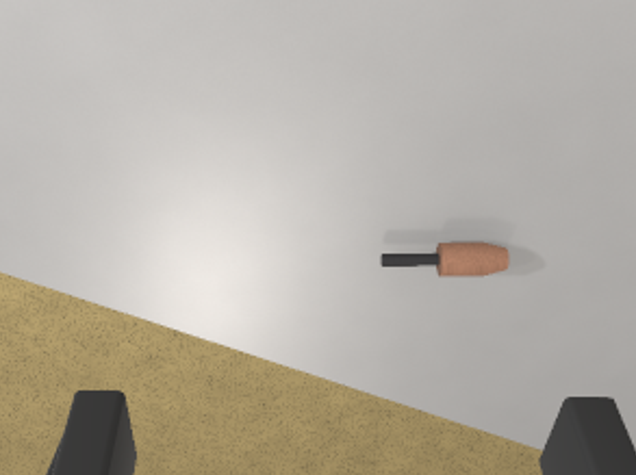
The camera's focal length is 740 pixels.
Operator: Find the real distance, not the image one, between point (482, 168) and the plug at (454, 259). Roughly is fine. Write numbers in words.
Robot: one inch
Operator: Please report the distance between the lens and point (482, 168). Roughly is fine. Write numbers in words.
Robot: nine inches
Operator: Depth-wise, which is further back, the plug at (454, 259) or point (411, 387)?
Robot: point (411, 387)
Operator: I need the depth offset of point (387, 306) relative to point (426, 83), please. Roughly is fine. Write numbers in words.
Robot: two inches
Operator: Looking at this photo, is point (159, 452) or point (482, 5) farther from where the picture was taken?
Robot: point (159, 452)
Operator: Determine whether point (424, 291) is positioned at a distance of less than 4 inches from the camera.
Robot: no
